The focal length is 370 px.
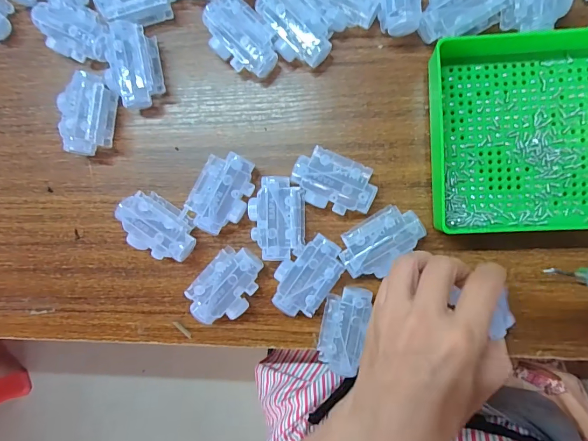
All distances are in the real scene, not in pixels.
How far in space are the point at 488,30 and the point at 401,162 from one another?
0.131m

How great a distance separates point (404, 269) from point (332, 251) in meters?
0.075

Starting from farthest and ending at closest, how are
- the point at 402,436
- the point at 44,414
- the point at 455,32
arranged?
the point at 44,414
the point at 455,32
the point at 402,436

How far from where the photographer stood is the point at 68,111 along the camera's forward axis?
321 millimetres

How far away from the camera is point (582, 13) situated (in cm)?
30.4

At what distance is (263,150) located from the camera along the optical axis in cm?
33.4

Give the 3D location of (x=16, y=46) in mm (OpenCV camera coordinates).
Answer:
(-260, -163, 349)

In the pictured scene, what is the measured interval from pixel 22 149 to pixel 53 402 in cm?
108.8

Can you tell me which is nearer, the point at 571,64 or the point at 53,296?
the point at 571,64

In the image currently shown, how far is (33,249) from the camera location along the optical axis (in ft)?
1.149

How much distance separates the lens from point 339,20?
1.007ft

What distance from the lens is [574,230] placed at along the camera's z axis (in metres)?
0.295

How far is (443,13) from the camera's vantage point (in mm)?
292

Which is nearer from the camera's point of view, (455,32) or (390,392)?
(390,392)

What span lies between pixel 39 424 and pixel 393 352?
4.321ft

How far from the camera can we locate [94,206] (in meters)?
0.346

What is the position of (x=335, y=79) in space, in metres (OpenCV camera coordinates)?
(0.036, -0.124, 0.327)

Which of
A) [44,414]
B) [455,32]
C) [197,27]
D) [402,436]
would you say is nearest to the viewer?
[402,436]

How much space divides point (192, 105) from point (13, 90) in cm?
17.1

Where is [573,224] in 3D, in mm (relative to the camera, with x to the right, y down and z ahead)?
(220, 3, 294)

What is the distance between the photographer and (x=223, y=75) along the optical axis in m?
0.334

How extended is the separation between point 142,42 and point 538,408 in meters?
0.499

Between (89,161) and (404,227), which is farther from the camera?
(89,161)
